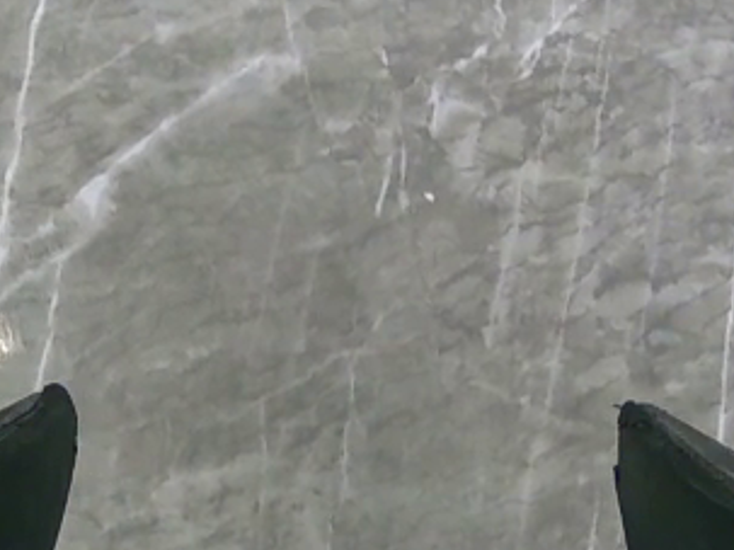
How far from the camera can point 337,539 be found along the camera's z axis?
0.32 m

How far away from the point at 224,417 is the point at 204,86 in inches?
4.59

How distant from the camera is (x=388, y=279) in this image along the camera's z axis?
345 millimetres

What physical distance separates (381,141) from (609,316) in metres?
0.11

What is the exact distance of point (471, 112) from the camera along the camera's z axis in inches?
14.57

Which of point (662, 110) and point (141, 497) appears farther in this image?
point (662, 110)

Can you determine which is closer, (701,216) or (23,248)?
(23,248)

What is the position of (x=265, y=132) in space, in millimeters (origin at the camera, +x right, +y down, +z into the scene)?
(-36, -51, 341)

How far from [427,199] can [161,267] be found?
10.2 centimetres

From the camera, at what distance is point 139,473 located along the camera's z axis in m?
0.30

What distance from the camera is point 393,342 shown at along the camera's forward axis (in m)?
0.34

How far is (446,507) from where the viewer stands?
0.33 metres

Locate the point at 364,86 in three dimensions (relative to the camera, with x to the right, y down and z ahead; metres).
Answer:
(-0.001, -0.070, 0.358)

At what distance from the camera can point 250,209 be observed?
0.33m

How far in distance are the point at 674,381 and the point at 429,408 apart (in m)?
0.11

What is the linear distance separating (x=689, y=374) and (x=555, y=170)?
0.10 meters

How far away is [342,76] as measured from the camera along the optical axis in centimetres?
35.6

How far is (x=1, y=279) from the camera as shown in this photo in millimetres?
302

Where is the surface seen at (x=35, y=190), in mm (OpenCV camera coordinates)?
(-108, -28, 312)

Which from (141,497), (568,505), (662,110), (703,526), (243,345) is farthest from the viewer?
(662,110)

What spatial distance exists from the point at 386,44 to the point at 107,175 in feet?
0.39

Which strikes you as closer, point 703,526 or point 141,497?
point 703,526

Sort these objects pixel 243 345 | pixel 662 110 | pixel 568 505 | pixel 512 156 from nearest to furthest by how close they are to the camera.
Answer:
pixel 243 345, pixel 568 505, pixel 512 156, pixel 662 110
